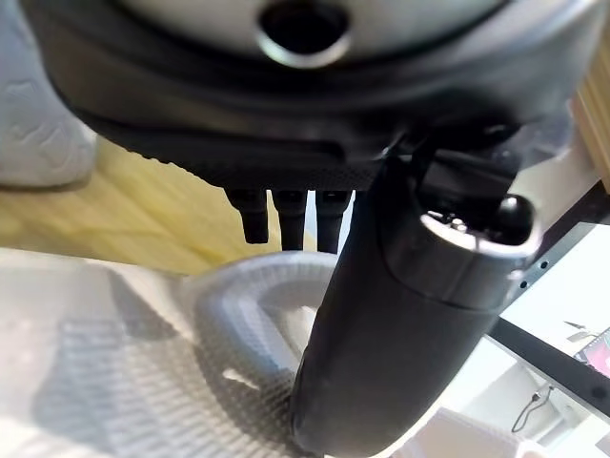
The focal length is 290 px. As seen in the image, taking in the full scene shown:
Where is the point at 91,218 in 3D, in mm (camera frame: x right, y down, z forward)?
(-120, -11, 153)

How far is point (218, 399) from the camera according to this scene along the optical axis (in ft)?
0.35

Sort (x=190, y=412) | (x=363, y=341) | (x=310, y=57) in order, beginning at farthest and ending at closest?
(x=190, y=412)
(x=363, y=341)
(x=310, y=57)

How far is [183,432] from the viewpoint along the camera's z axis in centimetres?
9.7

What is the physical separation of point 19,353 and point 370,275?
0.381 ft

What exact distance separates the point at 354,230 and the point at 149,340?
4.14 inches

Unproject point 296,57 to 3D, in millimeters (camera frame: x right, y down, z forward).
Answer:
(-3, -27, 43)

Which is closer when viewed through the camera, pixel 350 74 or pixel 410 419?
pixel 350 74

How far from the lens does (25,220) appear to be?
127 millimetres

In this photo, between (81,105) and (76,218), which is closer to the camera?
(81,105)

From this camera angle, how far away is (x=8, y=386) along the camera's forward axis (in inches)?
3.40

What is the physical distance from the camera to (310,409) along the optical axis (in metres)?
0.08

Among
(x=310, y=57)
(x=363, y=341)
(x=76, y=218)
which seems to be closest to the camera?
(x=310, y=57)

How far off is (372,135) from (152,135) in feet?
0.14

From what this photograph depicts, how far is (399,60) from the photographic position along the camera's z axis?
0.04 meters

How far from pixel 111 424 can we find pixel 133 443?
12 millimetres

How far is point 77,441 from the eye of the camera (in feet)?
0.30

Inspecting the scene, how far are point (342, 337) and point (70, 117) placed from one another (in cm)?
15.2

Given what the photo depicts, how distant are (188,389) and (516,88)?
129 mm

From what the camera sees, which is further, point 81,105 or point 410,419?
point 410,419

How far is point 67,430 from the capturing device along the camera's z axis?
92 mm

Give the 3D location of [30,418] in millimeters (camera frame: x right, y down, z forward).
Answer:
(-90, 55, 88)

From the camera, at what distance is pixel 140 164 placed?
18.5 centimetres
